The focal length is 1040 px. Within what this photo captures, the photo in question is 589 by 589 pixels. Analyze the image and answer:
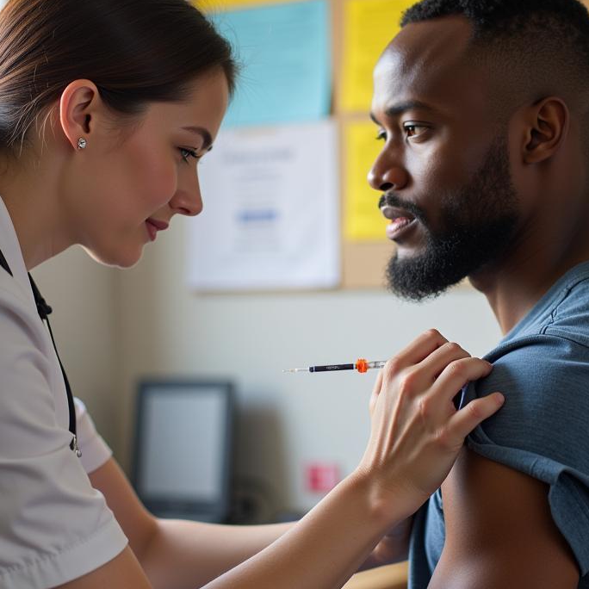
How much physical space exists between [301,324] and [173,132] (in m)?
1.43

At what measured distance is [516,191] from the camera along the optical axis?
3.90 feet

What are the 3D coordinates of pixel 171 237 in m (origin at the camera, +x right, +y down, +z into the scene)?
(-0.32, -0.15, 2.77)

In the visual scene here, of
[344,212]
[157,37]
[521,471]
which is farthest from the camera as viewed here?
[344,212]

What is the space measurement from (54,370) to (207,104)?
0.35 meters

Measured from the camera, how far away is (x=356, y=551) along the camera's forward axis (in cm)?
100

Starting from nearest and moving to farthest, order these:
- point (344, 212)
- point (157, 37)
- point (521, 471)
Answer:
point (521, 471) < point (157, 37) < point (344, 212)

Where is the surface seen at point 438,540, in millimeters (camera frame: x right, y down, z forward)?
(154, 262, 1104)

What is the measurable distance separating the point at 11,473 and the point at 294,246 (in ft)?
5.67

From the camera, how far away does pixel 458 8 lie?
124cm

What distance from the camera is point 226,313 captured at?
2.69m

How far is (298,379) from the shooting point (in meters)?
2.56

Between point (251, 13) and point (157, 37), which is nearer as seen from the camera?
point (157, 37)

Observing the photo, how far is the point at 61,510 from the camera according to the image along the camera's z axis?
0.92 m

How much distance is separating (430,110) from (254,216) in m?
1.46

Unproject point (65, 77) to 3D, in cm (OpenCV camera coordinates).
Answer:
(-24, -23, 111)

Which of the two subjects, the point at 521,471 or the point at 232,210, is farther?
the point at 232,210

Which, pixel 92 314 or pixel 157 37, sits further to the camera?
pixel 92 314

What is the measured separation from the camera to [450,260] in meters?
1.23

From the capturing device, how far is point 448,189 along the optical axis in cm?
121

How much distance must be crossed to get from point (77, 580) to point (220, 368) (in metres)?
1.80

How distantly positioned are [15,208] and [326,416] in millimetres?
1496

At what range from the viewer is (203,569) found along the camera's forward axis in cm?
146
